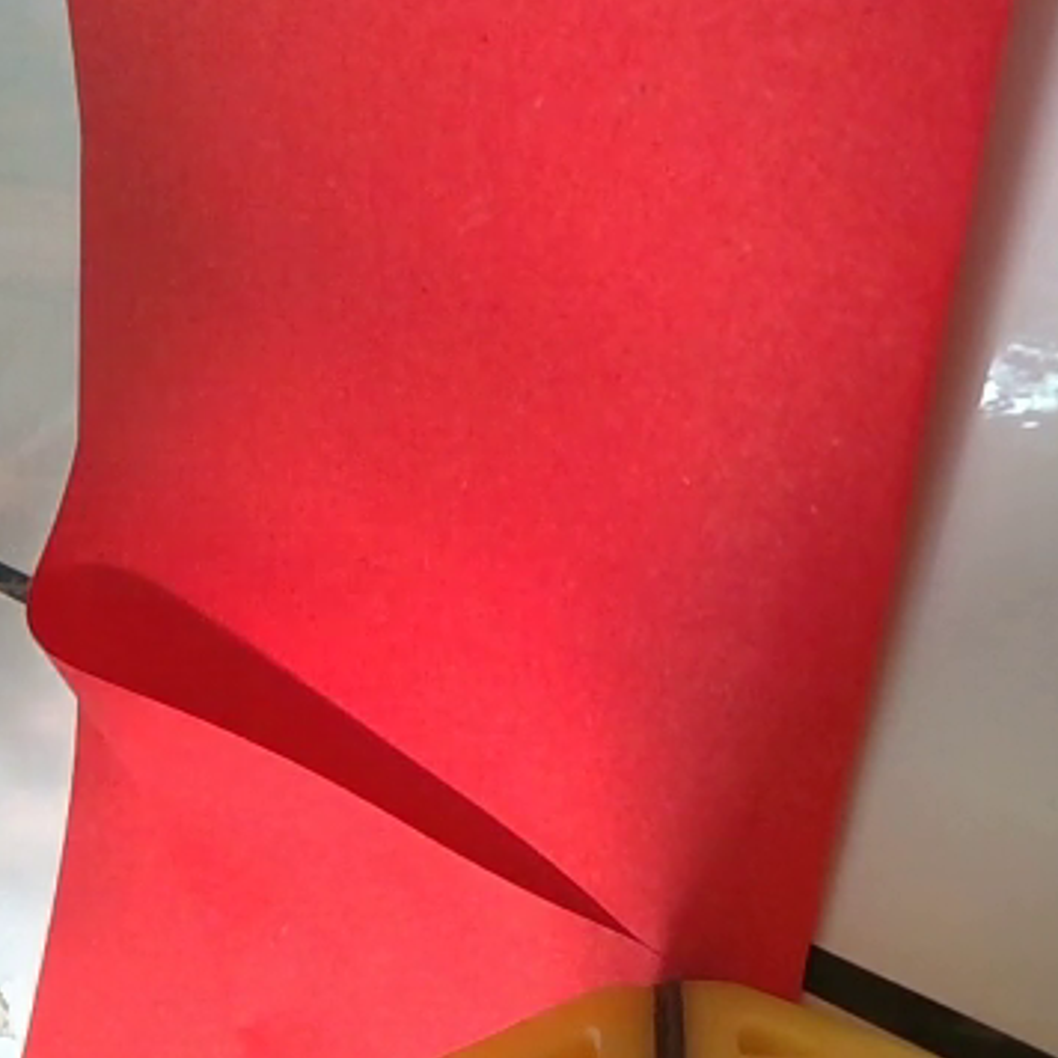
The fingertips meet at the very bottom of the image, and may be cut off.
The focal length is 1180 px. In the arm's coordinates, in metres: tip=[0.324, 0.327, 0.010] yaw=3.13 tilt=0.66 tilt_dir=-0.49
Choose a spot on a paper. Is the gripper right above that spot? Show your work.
Paper: pixel (503, 334)
Spot straight below the gripper: (685, 1038)
Error right in the image ≈ -0.013 m
Error up in the image ≈ 0.056 m
Image right, in the arm's axes = (cos(yaw), sin(yaw)) = (cos(3.13), sin(3.13)) = (-1.000, 0.012)
Image up, in the arm's axes = (-sin(yaw), cos(yaw)) = (-0.012, -1.000)
Move = error right × image right + error up × image up = -0.013 × (-1.000, 0.012) + 0.056 × (-0.012, -1.000) = (0.012, -0.056) m
Goal = tip + move = (0.324, 0.327) + (0.012, -0.056) = (0.336, 0.271) m
Length of the move = √(0.012² + (-0.056)²) = 0.057 m
Lined up (within 0.02 m)? 0.057 ≥ 0.02, so no
